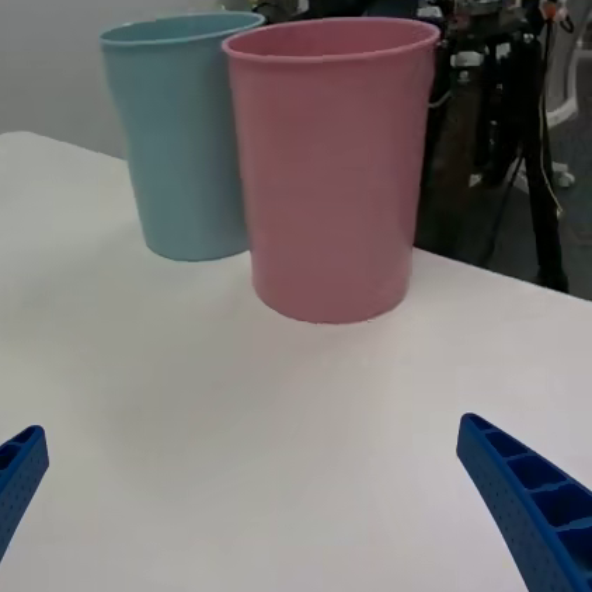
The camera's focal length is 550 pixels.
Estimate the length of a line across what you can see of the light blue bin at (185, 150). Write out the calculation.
Real size: about 26.7 cm
Edges: (180, 17), (207, 260)
Size in pixels = sqrt((207 - 180)^2 + (260 - 17)^2) = 244 px
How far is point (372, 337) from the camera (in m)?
0.459
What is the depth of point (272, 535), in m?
0.317
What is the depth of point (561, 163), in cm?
280.7
